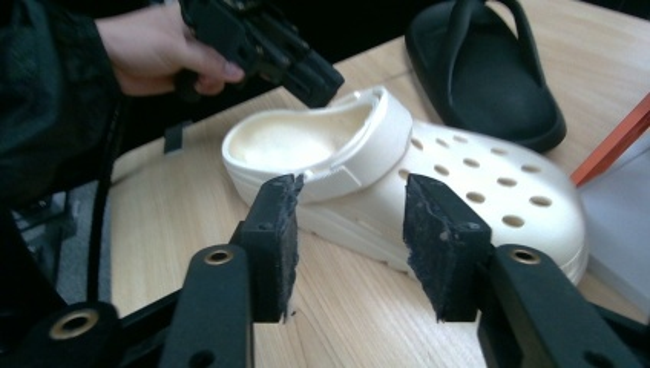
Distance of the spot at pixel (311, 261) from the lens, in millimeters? 247 mm
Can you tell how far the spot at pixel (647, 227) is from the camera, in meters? 0.211 m
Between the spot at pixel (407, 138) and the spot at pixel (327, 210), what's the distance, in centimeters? 7.0 cm
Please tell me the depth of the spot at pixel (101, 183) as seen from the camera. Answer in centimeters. 34.1 cm
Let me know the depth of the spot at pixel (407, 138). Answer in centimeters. 19.3 cm
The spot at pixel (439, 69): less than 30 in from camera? yes
